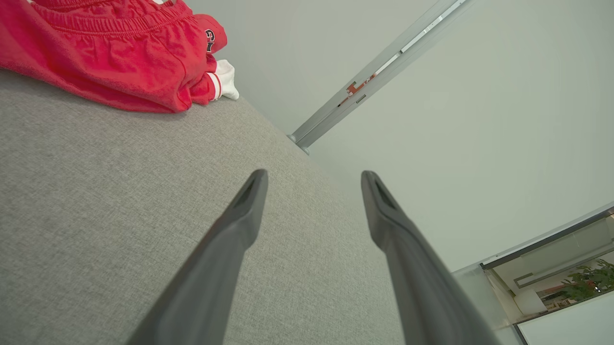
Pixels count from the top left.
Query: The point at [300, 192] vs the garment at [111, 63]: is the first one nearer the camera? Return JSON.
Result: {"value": false}
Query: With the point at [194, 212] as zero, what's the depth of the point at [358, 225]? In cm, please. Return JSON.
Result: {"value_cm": 22.8}
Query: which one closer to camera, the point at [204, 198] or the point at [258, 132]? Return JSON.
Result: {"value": "point at [204, 198]"}
